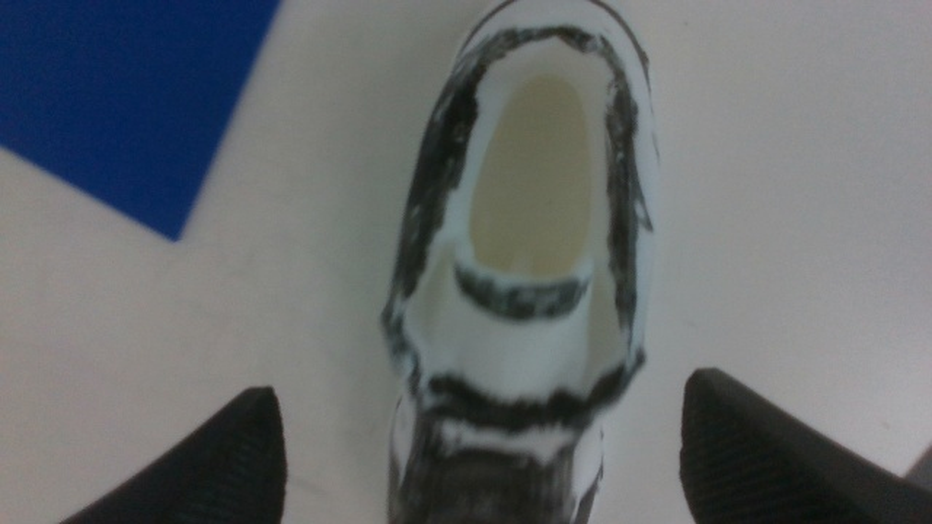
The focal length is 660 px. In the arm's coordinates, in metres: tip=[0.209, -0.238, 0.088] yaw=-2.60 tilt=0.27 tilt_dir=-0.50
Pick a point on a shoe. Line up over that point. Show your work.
Shoe: at (524, 277)
Spot straight below the gripper: (497, 409)
Offset right in the picture ≈ 0.006 m
Offset up in the picture ≈ 0.025 m
Picture right, in the arm's axes = (cos(yaw), sin(yaw)) = (cos(-2.60), sin(-2.60)) = (-0.857, -0.516)
Picture up, in the arm's axes = (-sin(yaw), cos(yaw)) = (0.516, -0.857)
Move = offset right × picture right + offset up × picture up = 0.006 × (-0.857, -0.516) + 0.025 × (0.516, -0.857) = (0.008, -0.025) m
Goal = tip + move = (0.209, -0.238) + (0.008, -0.025) = (0.217, -0.263) m
Distance to move = √(0.008² + (-0.025)²) = 0.026 m
Lined up before the move (within 0.02 m)? 0.026 ≥ 0.02, so no
